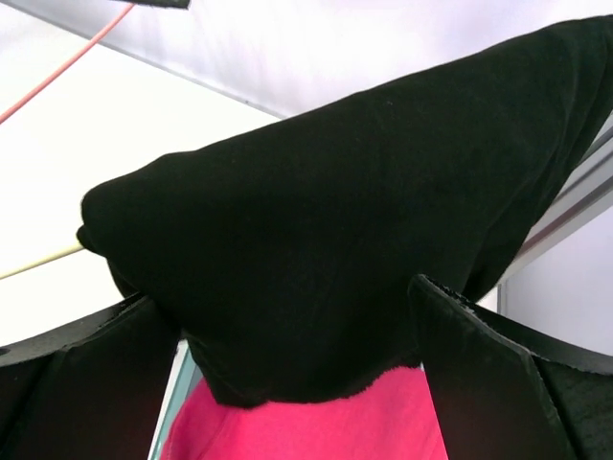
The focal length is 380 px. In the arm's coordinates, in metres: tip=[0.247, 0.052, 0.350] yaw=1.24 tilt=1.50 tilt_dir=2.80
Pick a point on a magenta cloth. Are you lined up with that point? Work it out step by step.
Magenta cloth: at (388, 422)
Going straight down, the gripper lands at: (297, 284)
Offset right in the picture ≈ 0.145 m
Offset up in the picture ≈ -0.006 m
Picture right, in the arm's axes = (cos(yaw), sin(yaw)) = (cos(1.24), sin(1.24)) = (0.325, 0.946)
Picture up, in the arm's axes = (-sin(yaw), cos(yaw)) = (-0.946, 0.325)
Move = offset right * picture right + offset up * picture up = 0.145 * (0.325, 0.946) + (-0.006) * (-0.946, 0.325) = (0.053, 0.135) m
New position = tip + move = (0.247, 0.052) + (0.053, 0.135) = (0.300, 0.187) m
Distance to move = sqrt(0.053^2 + 0.135^2) = 0.145 m
Lined up (within 0.02 m)? 0.145 >= 0.02, so no
